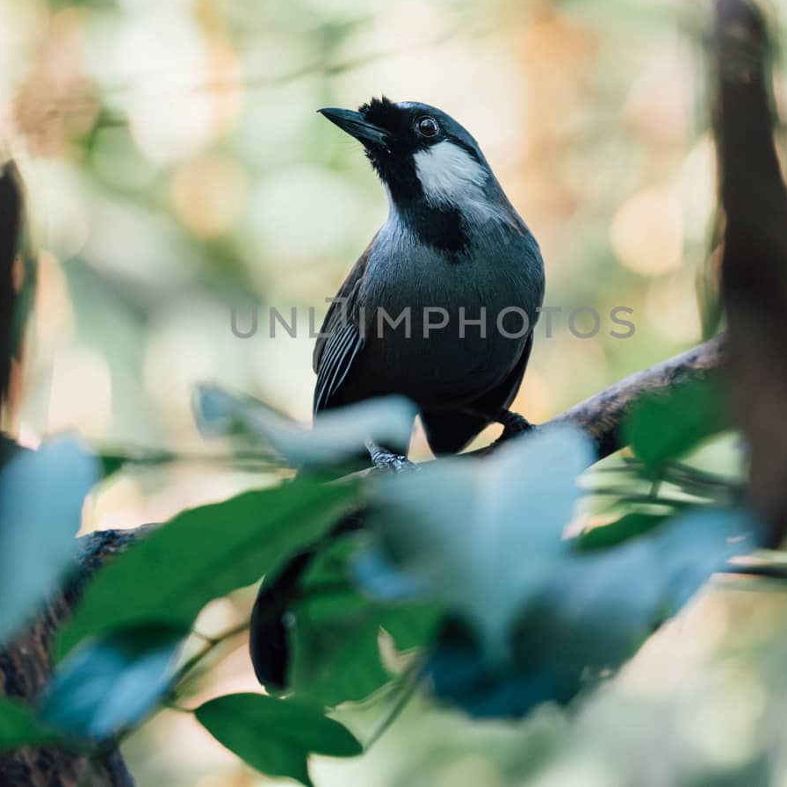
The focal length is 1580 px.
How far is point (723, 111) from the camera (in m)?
0.20
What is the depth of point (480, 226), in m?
0.60
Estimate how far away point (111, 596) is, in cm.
22.1
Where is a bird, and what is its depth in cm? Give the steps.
Location: (419, 311)
Endpoints: (284, 686), (473, 139)
Span in pixels = √((473 - 284)² + (686 - 139)²) = 579 px
Actual span ≈ 22.0 cm
Distance from the camera = focal length × actual span / span in pixels = 1580 × 22.0 / 579 = 60.0 cm
